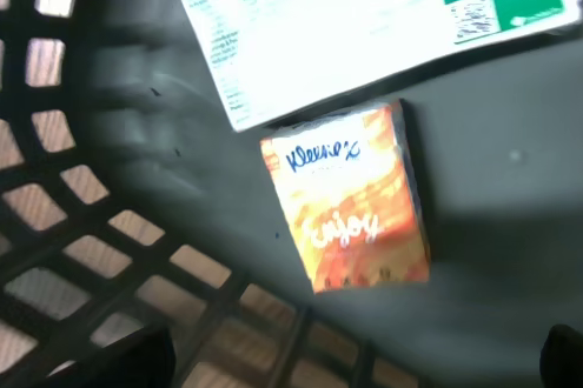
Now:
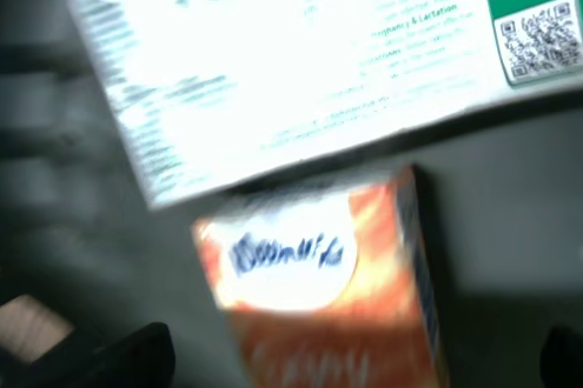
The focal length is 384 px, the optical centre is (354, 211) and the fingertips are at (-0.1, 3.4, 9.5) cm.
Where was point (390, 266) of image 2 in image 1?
[389, 158]
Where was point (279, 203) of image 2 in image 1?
[318, 123]
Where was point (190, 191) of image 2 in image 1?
[258, 120]
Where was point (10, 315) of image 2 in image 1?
[122, 222]
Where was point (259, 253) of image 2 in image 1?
[308, 153]
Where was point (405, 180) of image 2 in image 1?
[396, 107]
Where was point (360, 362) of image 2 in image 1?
[372, 224]
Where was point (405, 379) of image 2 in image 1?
[400, 234]
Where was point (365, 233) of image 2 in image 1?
[374, 138]
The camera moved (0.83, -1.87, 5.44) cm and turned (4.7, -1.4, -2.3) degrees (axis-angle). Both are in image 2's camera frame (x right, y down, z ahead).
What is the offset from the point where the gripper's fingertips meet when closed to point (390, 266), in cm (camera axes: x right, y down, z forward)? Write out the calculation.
In image 1: (389, 158)
Lens distortion: small
With the camera's turn undone = (389, 158) rotated by (-4.7, 1.4, 2.3) degrees = (400, 191)
Shift in y = 191 - 266 = -75 px
Pixels from centre = 191 - 211 = -20 px
Depth = (focal length · move down - pixels from centre · move ahead) / shift = (384 · (-1.87) - (-20) · 5.44) / (-75) = (-718.08 - (-108.8)) / (-75) = -609.28 / (-75) = 8.1 cm
Right of the camera = (x - centre x) · depth / focal length = (390 - 354) · 8.1 / 384 = 0.8 cm
Down from the camera = (y - centre y) · depth / focal length = (266 - 211) · 8.1 / 384 = 1.2 cm
Offset = (right, down, depth) - fingertips = (0.8, 1.2, 8.1) - (-0.1, 3.4, 9.5) = (0.9, -2.2, -1.4) cm
Between the fingers? no
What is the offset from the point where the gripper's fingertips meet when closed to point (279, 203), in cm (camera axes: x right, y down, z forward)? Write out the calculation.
In image 1: (318, 123)
Lens distortion: small
With the camera's turn undone = (318, 123) rotated by (-4.7, 1.4, 2.3) degrees = (331, 155)
Shift in x = 331 - 279 = 52 px
Pixels from centre = 331 - 354 = -23 px
Depth = (focal length · move right - pixels from centre · move ahead) / shift = (384 · 0.83 - (-23) · 5.44) / 52 = (318.72 - (-125.12)) / 52 = 443.84 / 52 = 8.5 cm
Right of the camera = (x - centre x) · depth / focal length = (279 - 354) · 8.5 / 384 = -1.7 cm
Down from the camera = (y - centre y) · depth / focal length = (203 - 211) · 8.5 / 384 = -0.2 cm
Offset = (right, down, depth) - fingertips = (-1.7, -0.2, 8.5) - (-0.1, 3.4, 9.5) = (-1.6, -3.6, -1.0) cm
Between the fingers? no
